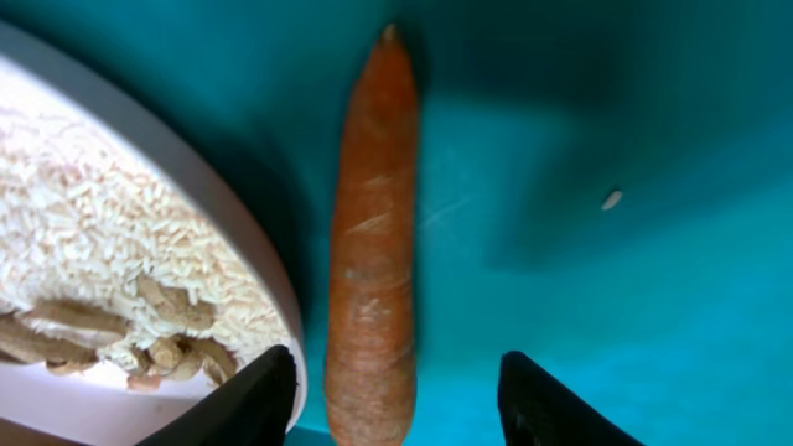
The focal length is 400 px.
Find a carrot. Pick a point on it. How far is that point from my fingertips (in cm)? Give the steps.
Where the fingertips would meet: at (393, 366), depth ≈ 9.5 cm
Carrot: at (369, 354), depth ≈ 9.9 cm
Ahead = object depth − fingertip depth = 9.9 − 9.5 = 0.4 cm
Right of the fingertips ≈ -0.6 cm
Down from the fingertips ≈ -0.1 cm
Straight-line distance = √(ahead² + right² + down²) = √(0.4² + (-0.6)² + (-0.1)²) = 0.7 cm
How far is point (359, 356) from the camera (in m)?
0.099
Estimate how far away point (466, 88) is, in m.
0.078
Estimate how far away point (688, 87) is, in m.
0.072
